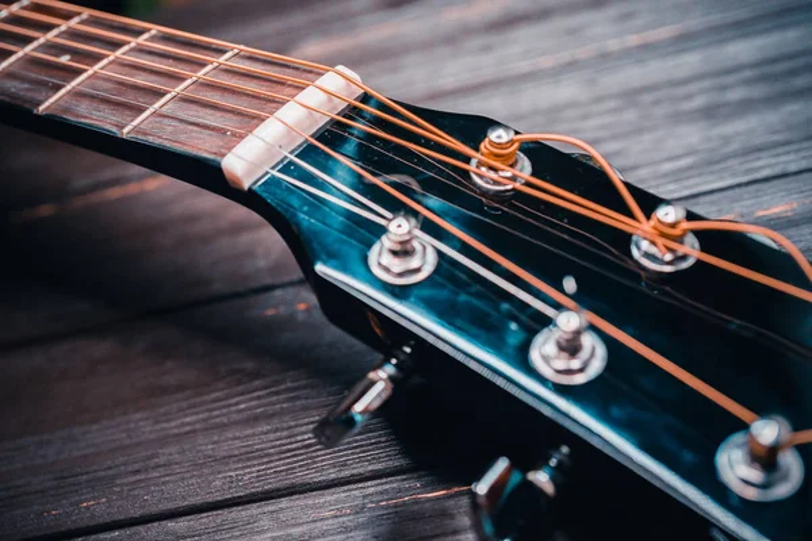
Edge to edge, the fret wire at x=94, y=71 spans 0.2 centimeters.
The Euclidean distance from the fret wire at x=94, y=71 to the tuning peg at x=363, y=399 measures 14.0 centimeters.
Given the fret wire at x=94, y=71 and the tuning peg at x=363, y=399, the farther one from the lens is the fret wire.
